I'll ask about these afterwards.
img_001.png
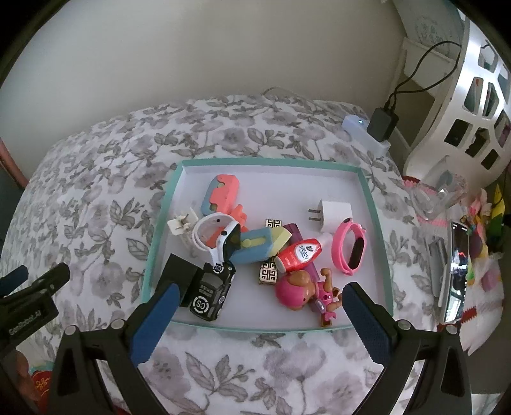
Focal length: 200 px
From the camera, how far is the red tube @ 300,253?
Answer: 0.208 m
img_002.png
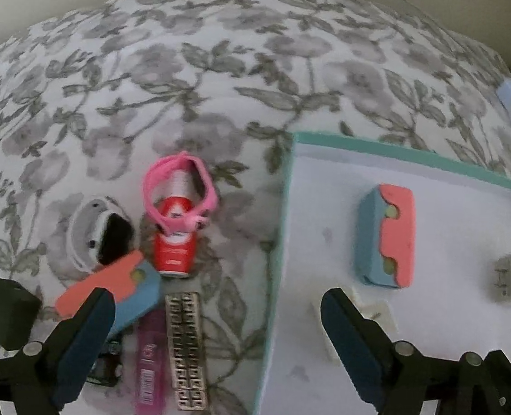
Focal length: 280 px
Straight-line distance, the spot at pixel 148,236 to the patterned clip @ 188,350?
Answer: 0.088 m
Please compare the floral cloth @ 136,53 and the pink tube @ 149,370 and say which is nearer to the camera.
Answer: The pink tube
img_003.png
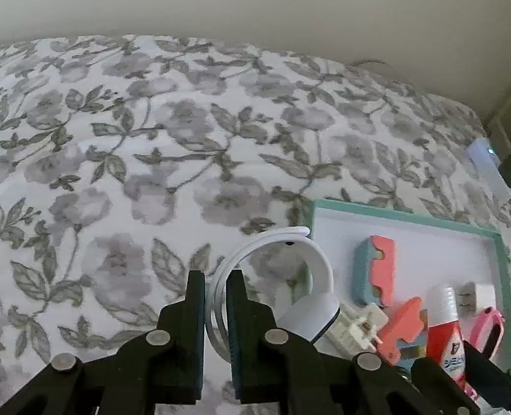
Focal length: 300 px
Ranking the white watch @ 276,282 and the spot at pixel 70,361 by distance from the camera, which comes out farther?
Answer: The white watch @ 276,282
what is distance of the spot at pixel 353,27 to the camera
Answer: 0.437 m
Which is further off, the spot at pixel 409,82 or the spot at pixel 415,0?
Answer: The spot at pixel 409,82
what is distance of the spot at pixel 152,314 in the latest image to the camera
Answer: 0.239 m
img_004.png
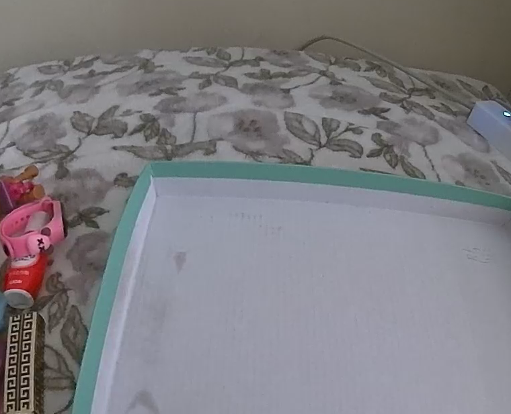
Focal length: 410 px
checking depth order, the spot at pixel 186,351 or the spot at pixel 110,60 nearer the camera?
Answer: The spot at pixel 186,351
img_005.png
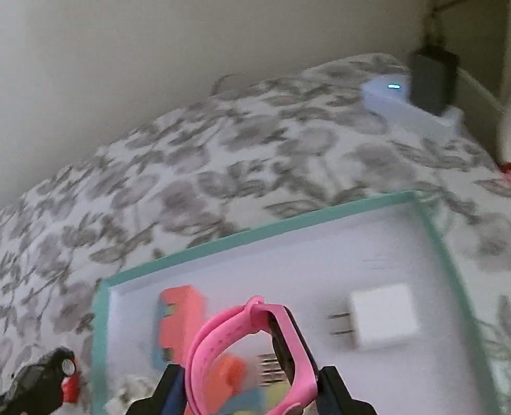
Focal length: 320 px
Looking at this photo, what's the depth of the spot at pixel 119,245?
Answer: 0.339 m
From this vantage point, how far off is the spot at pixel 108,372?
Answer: 0.232 m
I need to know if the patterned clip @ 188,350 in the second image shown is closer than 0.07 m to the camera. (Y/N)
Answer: N
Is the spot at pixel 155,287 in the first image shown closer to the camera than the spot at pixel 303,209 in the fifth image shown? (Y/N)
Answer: Y
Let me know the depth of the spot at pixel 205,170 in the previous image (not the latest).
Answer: 0.294 m
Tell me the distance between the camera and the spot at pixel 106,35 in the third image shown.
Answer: 0.443 m
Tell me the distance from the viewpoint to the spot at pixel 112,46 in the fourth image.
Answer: 0.549 m
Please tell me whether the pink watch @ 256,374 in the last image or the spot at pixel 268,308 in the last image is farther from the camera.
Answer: The pink watch @ 256,374 in the last image
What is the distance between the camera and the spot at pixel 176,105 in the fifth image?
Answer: 0.517 m
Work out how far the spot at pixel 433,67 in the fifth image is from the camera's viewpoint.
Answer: 0.259 m
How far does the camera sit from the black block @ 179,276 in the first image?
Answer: 0.201 m
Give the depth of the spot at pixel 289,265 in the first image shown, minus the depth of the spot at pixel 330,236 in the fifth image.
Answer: -0.066 m
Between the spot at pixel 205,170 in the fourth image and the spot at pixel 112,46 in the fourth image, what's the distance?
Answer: 0.374 m
